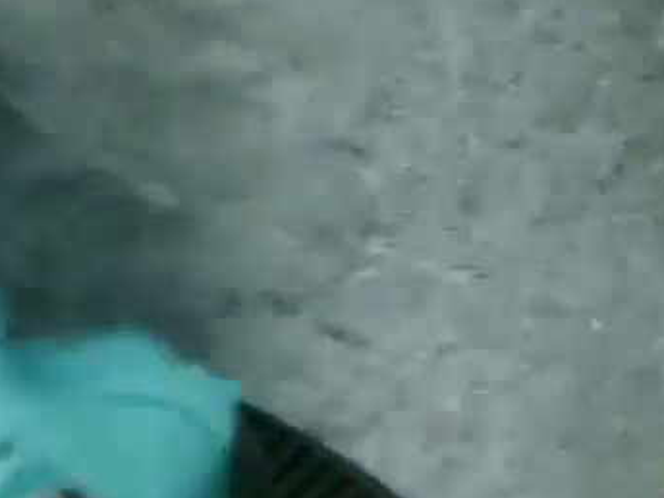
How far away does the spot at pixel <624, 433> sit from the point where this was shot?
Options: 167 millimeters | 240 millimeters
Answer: 240 millimeters
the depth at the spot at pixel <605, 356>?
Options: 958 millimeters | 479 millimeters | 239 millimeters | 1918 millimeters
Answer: 239 millimeters
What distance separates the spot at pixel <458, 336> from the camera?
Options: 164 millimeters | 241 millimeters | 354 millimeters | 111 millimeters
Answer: 241 millimeters
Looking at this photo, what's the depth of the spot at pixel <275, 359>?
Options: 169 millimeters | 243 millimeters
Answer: 243 millimeters
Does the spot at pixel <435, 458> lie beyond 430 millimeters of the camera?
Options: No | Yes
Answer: No
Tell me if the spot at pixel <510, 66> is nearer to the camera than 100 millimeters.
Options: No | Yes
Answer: No
